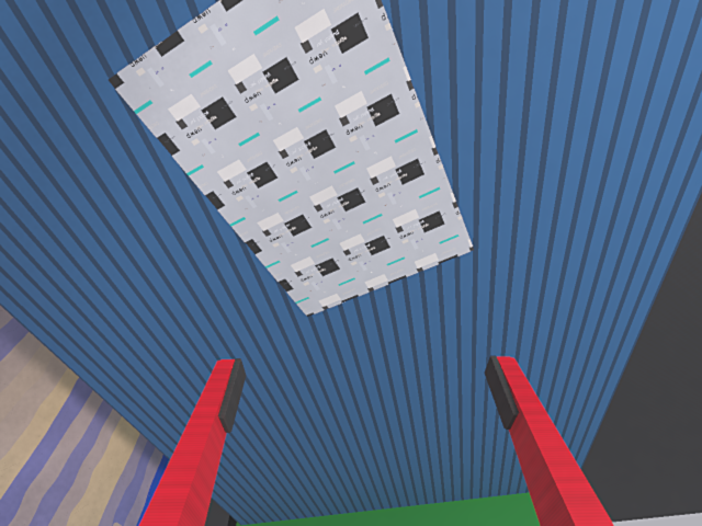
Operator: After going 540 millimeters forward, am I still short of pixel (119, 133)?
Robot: nope
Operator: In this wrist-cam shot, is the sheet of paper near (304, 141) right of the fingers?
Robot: nope
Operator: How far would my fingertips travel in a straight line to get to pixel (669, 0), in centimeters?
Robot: 34.9
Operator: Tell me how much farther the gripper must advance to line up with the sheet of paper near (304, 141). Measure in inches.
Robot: 9.4
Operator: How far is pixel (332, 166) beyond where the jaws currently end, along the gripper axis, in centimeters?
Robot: 24.0
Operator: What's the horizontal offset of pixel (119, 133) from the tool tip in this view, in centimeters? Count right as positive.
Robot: -19.8
